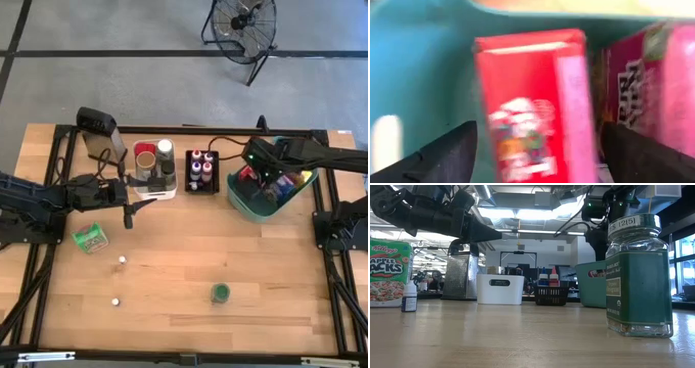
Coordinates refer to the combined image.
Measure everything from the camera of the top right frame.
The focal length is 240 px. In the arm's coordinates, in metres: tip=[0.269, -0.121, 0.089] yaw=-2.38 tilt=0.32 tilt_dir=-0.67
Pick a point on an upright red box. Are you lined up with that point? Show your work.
Upright red box: at (535, 107)
Going straight down, the gripper lands at: (542, 131)
Error right in the image: about -0.004 m
Error up in the image: about 0.013 m
Image right, in the arm's axes = (cos(yaw), sin(yaw)) = (cos(-2.38), sin(-2.38)) = (-0.724, -0.690)
Image up, in the arm's axes = (-sin(yaw), cos(yaw)) = (0.690, -0.724)
Move = error right * image right + error up * image up = -0.004 * (-0.724, -0.690) + 0.013 * (0.690, -0.724) = (0.012, -0.007) m
Goal = tip + move = (0.269, -0.121) + (0.012, -0.007) = (0.281, -0.128) m
Length of the move = sqrt(0.012^2 + (-0.007)^2) = 0.014 m
Lined up (within 0.02 m)? 0.014 < 0.02, so yes
